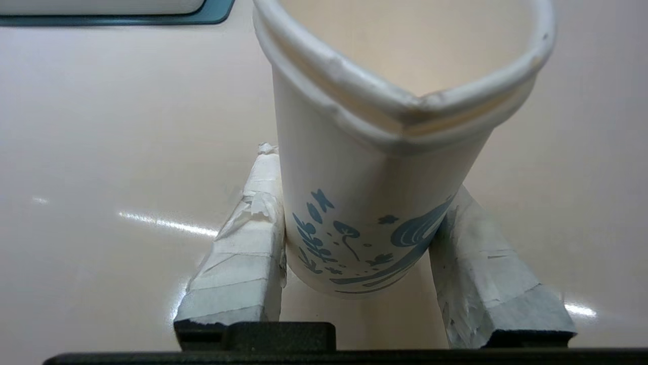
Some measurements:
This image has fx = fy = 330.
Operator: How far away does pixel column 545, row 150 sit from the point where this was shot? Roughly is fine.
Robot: 18 cm.
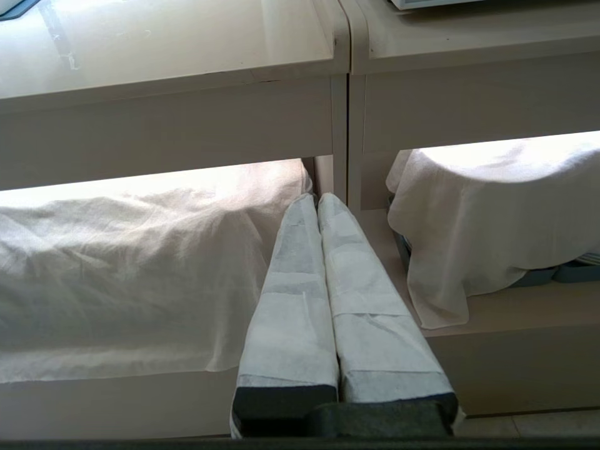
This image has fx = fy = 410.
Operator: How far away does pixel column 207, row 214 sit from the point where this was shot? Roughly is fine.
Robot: 66 cm.
